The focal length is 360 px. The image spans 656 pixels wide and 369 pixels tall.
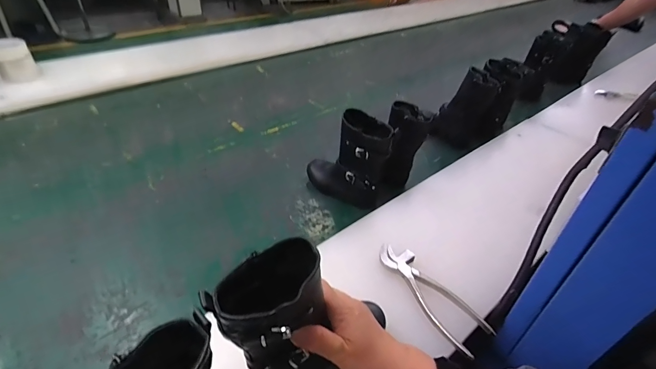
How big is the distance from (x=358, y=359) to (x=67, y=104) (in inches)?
43.46

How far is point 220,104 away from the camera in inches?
42.02

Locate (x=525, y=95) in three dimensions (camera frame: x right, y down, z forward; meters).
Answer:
(0.585, -0.262, 1.059)

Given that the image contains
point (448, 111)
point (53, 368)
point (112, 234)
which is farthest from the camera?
point (448, 111)

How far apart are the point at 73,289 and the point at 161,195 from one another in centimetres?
22.5

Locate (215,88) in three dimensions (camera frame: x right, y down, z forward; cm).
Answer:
(-35.9, -30.6, 114.3)

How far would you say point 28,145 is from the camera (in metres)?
0.85

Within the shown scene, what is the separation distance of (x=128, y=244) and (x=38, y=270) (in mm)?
133

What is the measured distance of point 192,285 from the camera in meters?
0.56

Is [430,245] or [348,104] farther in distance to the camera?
[348,104]

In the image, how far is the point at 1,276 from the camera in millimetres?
562

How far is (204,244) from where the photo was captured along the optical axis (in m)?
0.63

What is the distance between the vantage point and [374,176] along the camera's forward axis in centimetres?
68.0

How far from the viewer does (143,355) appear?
250 mm

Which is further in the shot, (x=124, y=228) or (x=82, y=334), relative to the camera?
(x=124, y=228)

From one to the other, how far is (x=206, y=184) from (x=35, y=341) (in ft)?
1.22

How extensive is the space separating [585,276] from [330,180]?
1.470 ft

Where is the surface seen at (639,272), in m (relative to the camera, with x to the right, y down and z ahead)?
(0.369, 0.104, 0.424)

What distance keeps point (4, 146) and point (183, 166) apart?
0.44 meters

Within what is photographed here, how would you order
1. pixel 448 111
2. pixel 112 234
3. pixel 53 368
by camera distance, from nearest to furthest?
1. pixel 53 368
2. pixel 112 234
3. pixel 448 111

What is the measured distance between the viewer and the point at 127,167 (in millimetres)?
796

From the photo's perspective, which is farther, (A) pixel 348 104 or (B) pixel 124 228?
(A) pixel 348 104

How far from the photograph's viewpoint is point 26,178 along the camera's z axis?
75.2cm
